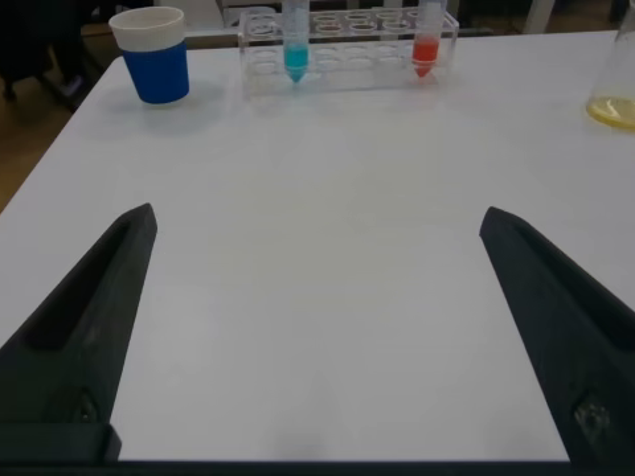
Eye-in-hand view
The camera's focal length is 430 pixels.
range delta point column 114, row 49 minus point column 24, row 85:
37.0 centimetres
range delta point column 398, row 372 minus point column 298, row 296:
-3.7 centimetres
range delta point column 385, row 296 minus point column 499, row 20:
-264.7 centimetres
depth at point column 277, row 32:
49.1 centimetres
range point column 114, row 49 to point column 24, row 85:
60.8 centimetres
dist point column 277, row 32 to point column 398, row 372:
40.9 centimetres
